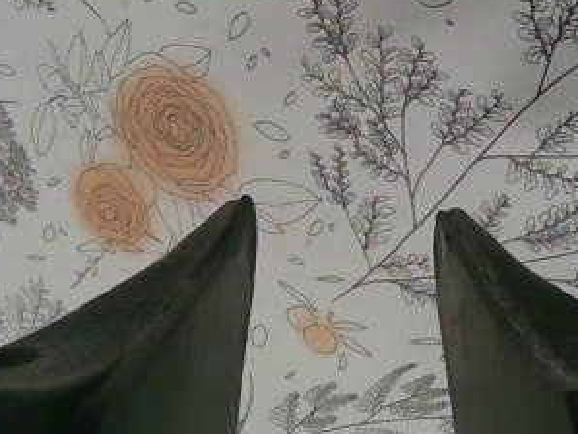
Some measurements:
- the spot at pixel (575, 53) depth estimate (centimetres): 14.6
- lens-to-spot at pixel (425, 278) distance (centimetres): 19.4
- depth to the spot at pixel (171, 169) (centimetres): 21.6
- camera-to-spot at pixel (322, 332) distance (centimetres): 22.2
